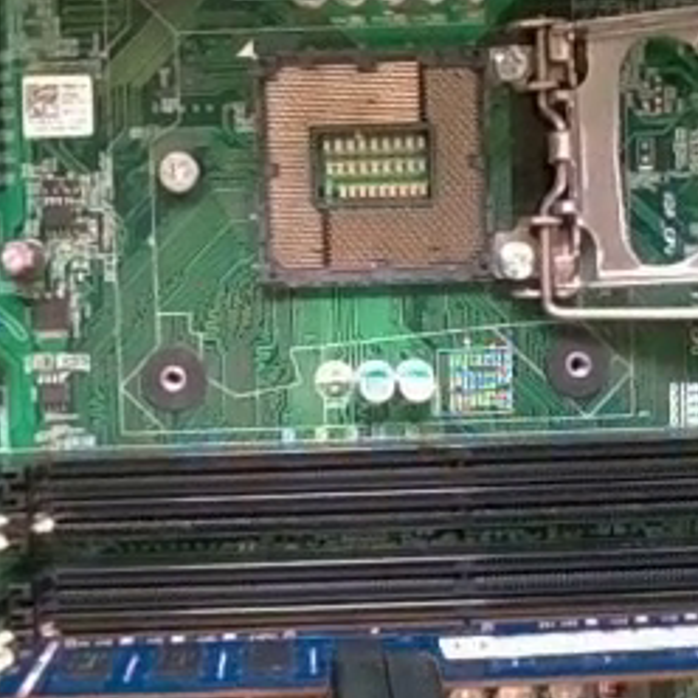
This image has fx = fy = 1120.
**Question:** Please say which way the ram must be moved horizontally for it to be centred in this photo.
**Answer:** right

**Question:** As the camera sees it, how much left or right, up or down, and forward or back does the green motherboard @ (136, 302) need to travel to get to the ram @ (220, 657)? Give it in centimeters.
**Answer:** 1.7 right / 6.2 down / 1.6 back

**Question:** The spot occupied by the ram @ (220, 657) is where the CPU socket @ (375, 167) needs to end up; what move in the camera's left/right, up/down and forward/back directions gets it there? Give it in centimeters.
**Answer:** 2.7 left / 8.6 down / 1.4 back

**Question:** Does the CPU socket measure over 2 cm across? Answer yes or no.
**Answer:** yes

